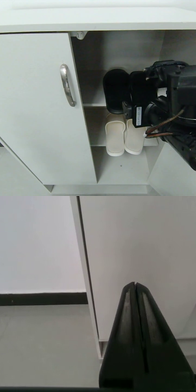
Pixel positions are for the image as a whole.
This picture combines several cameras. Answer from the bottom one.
the floor at column 12, row 343 range from camera:
696 mm
the surface at column 70, row 299 depth:
767 mm
the surface at column 19, row 322 depth:
756 mm
the surface at column 176, row 289 vs the surface at column 41, row 285 farther:
the surface at column 41, row 285
the surface at column 59, row 243 to the surface at column 140, row 221 depth separation:
348 mm
the surface at column 177, row 309 depth from viewpoint:
395 mm
the floor at column 12, row 343 ↔ the surface at column 140, row 221 distance:
643 mm
